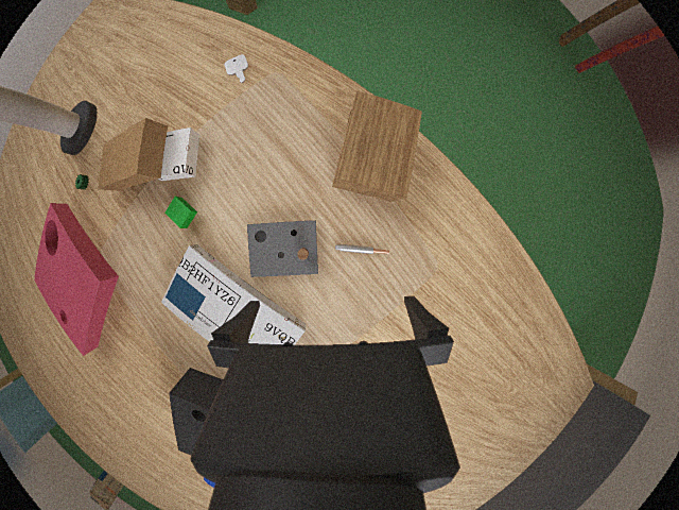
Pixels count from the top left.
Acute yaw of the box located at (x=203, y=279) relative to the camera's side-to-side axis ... 36°
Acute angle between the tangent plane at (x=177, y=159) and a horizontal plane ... 0°
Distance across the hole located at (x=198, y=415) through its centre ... 18 mm
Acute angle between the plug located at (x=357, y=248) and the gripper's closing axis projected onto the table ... 8°
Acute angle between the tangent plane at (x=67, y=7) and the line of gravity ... 0°
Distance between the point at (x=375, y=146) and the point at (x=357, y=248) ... 102 mm
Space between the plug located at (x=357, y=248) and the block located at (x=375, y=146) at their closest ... 51 mm
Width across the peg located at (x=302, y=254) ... 10 mm
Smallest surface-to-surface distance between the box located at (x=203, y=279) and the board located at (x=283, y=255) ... 11 mm
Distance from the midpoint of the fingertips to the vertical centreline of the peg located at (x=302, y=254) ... 32 mm
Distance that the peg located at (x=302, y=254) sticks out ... 15 mm
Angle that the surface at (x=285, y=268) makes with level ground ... 0°
